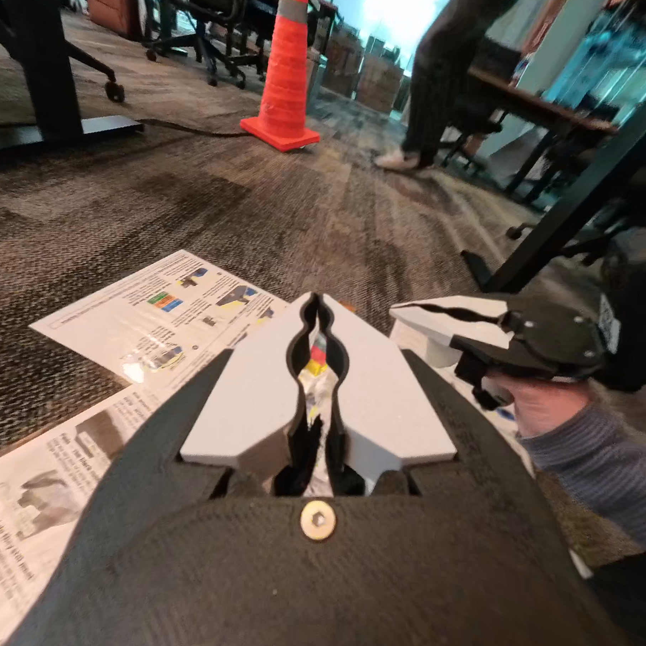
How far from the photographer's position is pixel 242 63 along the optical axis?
2703mm

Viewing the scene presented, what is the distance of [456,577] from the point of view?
4.4 centimetres

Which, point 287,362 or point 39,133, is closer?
point 287,362

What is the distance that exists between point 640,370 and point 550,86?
7.243m

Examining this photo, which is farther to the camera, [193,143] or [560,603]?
[193,143]

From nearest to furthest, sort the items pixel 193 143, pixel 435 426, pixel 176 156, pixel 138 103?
1. pixel 435 426
2. pixel 176 156
3. pixel 193 143
4. pixel 138 103

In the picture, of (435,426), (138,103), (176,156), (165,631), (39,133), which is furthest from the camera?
(138,103)

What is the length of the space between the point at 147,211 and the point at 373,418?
2.461 ft

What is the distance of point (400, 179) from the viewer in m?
1.771

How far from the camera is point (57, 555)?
0.237 meters

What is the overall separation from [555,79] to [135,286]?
734.1 centimetres

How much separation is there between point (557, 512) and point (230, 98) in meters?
2.462

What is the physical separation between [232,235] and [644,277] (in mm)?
679

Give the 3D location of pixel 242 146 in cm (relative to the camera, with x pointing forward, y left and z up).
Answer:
(121.3, 34.2, 74.8)

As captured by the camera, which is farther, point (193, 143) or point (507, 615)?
point (193, 143)

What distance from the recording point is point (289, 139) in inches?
54.41

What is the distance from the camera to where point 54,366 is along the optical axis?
13.53 inches

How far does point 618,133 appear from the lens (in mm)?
617

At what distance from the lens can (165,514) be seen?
0.054 m

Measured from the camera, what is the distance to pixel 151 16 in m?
2.121

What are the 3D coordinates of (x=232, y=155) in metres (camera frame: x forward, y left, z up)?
(1.093, 0.345, 0.639)

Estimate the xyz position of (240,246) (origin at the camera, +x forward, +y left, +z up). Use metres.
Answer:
(0.660, 0.191, 0.178)
